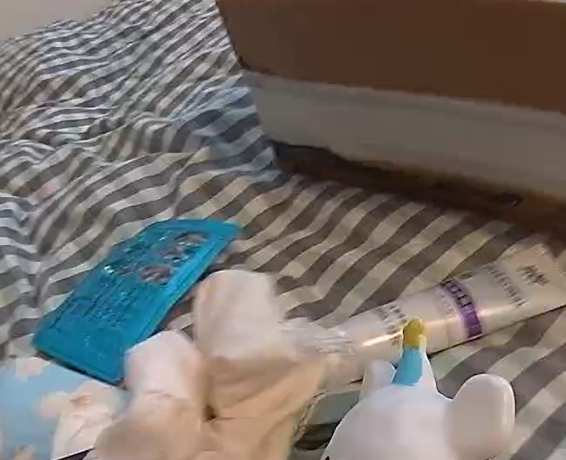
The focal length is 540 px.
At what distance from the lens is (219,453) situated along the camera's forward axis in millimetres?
126

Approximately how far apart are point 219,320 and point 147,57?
451 mm

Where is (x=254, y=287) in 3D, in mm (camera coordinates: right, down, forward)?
(-8, 16, 148)

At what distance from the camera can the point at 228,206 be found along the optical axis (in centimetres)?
28.9

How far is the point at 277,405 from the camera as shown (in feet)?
0.43

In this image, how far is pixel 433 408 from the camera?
0.10 meters

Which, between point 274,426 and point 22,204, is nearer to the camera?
point 274,426

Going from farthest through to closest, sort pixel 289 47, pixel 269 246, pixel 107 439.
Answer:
pixel 269 246, pixel 289 47, pixel 107 439

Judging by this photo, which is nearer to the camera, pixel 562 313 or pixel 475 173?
pixel 562 313

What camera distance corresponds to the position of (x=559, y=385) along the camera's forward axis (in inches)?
6.24

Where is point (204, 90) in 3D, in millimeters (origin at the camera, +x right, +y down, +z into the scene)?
(-59, -102, 380)

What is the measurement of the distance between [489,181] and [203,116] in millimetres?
187

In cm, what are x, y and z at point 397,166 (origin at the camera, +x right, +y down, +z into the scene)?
(5.1, -3.0, 24.4)

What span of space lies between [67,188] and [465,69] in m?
0.25

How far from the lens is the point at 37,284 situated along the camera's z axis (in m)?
0.27

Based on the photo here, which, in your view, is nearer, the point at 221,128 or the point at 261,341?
the point at 261,341

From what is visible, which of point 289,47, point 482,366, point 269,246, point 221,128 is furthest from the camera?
point 221,128

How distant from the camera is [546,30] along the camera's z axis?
15.6 centimetres

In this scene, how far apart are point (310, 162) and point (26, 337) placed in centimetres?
17.0

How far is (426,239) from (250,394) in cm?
12.5

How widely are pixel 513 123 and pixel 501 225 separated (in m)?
0.05

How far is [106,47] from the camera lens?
0.56 m

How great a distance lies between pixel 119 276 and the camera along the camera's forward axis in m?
0.25
